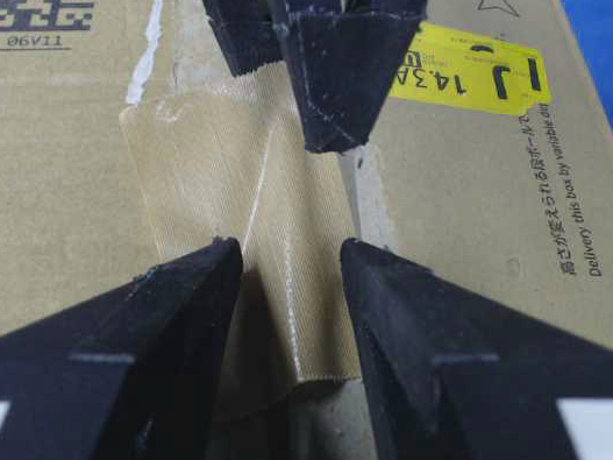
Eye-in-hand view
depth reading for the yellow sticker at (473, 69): 9.0 in
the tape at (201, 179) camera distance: 7.3 in
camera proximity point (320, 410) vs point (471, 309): point (471, 309)
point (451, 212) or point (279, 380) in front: point (279, 380)
